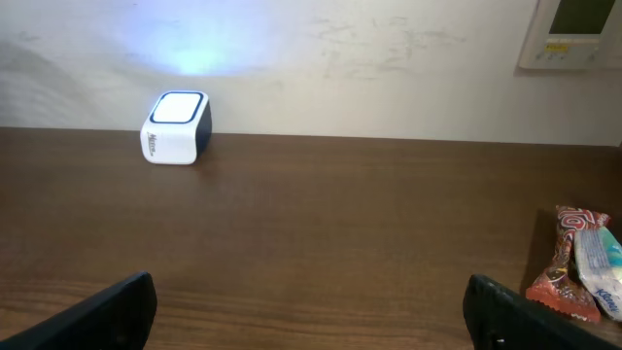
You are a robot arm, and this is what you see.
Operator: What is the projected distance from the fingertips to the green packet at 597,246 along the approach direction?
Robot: 6.3in
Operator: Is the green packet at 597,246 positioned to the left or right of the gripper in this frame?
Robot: Right
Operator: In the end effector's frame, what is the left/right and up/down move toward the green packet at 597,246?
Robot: 10.2in right, 4.1in down
